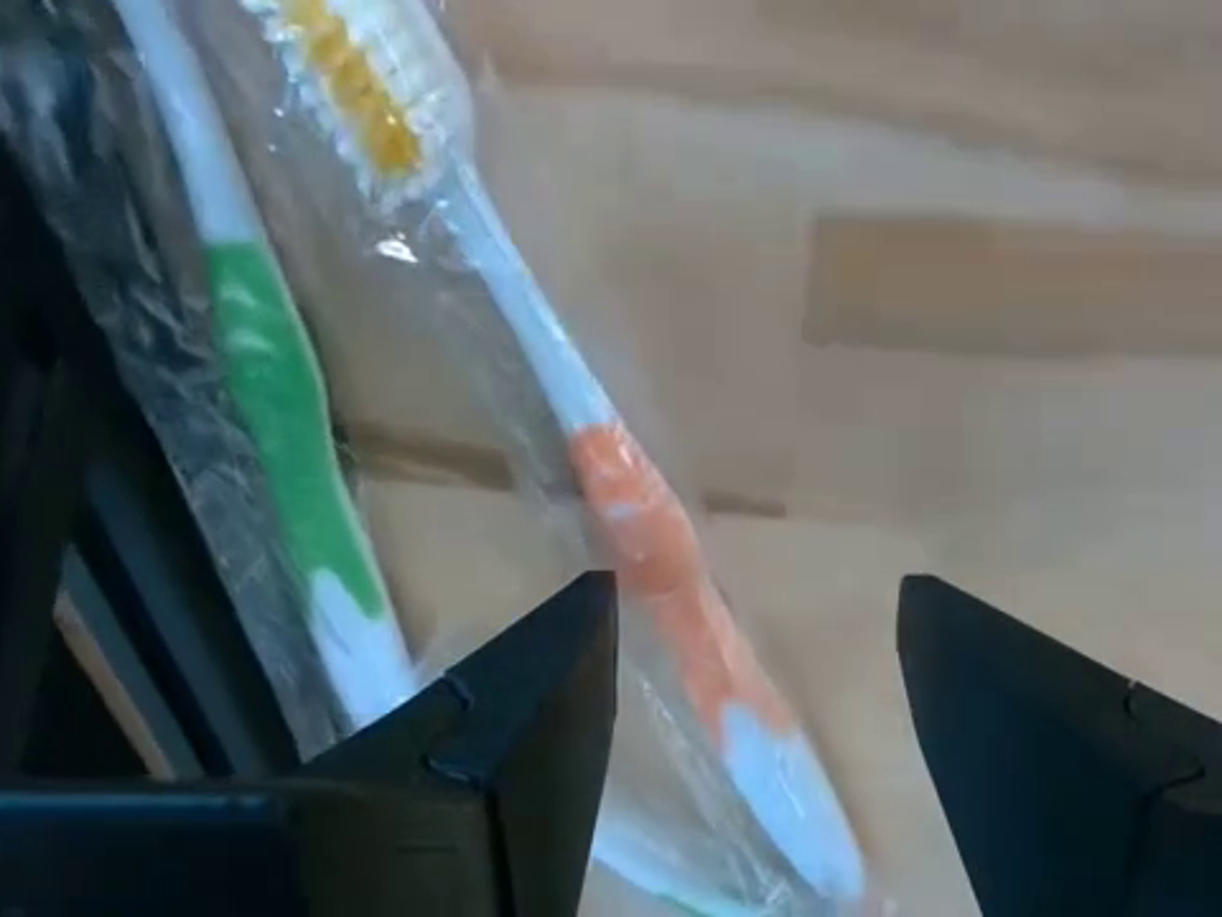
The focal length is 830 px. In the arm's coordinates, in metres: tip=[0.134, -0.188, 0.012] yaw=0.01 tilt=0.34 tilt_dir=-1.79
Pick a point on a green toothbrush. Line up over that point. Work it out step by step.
Green toothbrush: pixel (271, 383)
Spot straight below the gripper: (756, 567)
Error right in the picture ~ -0.062 m
Error up in the picture ~ 0.029 m
Picture right, in the arm's axes = (cos(yaw), sin(yaw)) = (cos(0.01), sin(0.01)) = (1.000, 0.010)
Picture up, in the arm's axes = (-sin(yaw), cos(yaw)) = (-0.010, 1.000)
Move = error right * picture right + error up * picture up = -0.062 * (1.000, 0.010) + 0.029 * (-0.010, 1.000) = (-0.062, 0.028) m
Goal = tip + move = (0.134, -0.188) + (-0.062, 0.028) = (0.072, -0.160) m
Length of the move = sqrt((-0.062)**2 + 0.028**2) = 0.068 m
Lined up before the move (within 0.02 m)? 0.068 >= 0.02, so no
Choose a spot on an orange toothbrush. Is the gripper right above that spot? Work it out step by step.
Orange toothbrush: pixel (627, 538)
Spot straight below the gripper: (756, 567)
Error right in the picture ~ -0.018 m
Error up in the picture ~ 0.006 m
Picture right, in the arm's axes = (cos(yaw), sin(yaw)) = (cos(0.01), sin(0.01)) = (1.000, 0.010)
Picture up, in the arm's axes = (-sin(yaw), cos(yaw)) = (-0.010, 1.000)
Move = error right * picture right + error up * picture up = -0.018 * (1.000, 0.010) + 0.006 * (-0.010, 1.000) = (-0.018, 0.006) m
Goal = tip + move = (0.134, -0.188) + (-0.018, 0.006) = (0.116, -0.182) m
Length of the move = sqrt((-0.018)**2 + 0.006**2) = 0.019 m
Lined up (within 0.02 m)? 0.019 < 0.02, so yes
